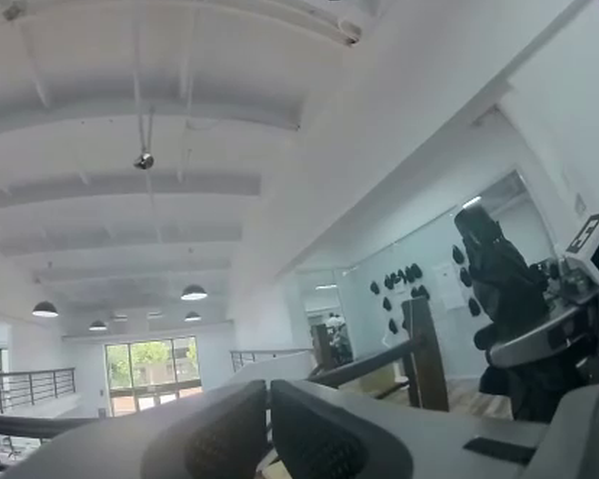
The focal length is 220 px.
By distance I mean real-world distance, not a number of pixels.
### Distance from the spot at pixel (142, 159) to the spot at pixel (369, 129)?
About 1.9 m

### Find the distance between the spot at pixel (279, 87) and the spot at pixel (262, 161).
About 1.1 m

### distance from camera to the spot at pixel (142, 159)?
About 1.5 m

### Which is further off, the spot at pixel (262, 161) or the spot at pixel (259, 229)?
The spot at pixel (259, 229)

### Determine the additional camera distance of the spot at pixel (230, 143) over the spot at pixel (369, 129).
About 1.0 m

